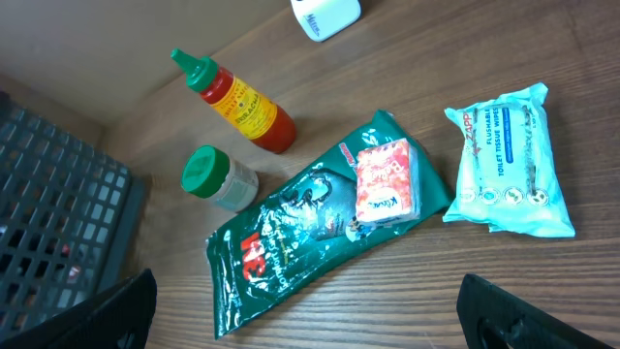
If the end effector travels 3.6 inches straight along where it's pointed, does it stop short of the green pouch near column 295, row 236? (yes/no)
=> yes
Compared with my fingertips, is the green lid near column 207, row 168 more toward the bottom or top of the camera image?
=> top
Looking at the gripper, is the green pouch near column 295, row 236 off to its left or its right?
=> left
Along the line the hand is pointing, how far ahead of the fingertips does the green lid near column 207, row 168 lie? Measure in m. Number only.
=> 0.277
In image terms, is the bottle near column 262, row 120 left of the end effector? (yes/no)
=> yes
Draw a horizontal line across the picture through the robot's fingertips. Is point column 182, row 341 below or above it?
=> below
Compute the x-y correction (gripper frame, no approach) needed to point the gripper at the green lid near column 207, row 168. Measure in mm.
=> left: 122, then down: 81
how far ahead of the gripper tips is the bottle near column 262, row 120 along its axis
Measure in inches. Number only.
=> 12.2
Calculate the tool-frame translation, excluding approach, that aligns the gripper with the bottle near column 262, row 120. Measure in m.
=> left: 0.058, then down: 0.031
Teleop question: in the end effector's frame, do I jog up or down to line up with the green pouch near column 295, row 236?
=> down
